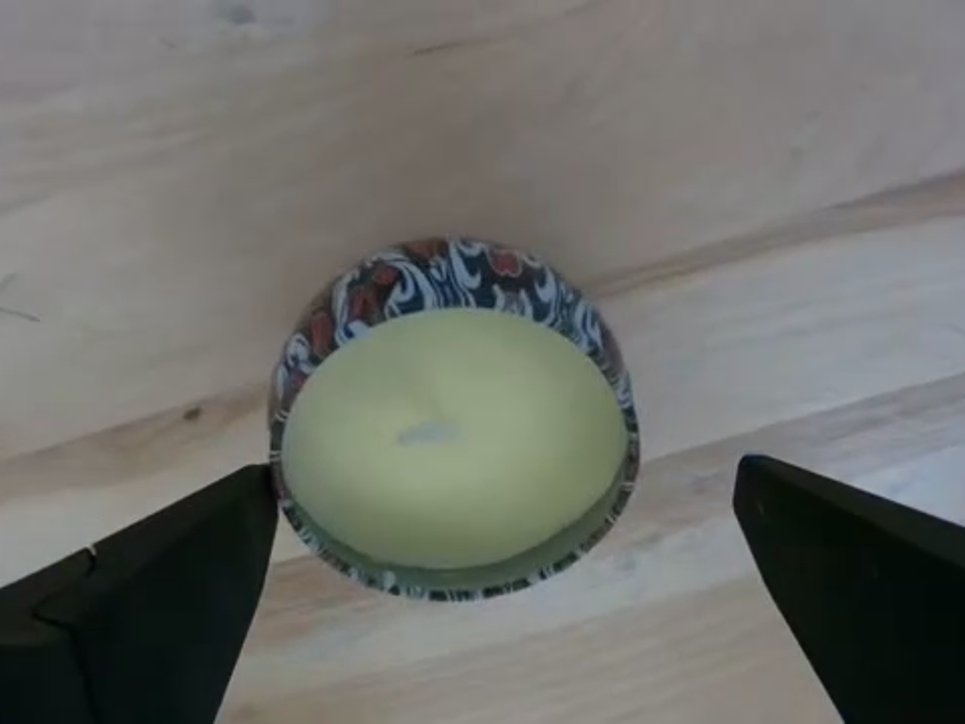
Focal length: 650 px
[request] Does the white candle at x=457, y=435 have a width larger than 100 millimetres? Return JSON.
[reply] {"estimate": false}
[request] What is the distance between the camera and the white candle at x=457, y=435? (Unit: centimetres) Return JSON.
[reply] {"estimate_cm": 10.9}
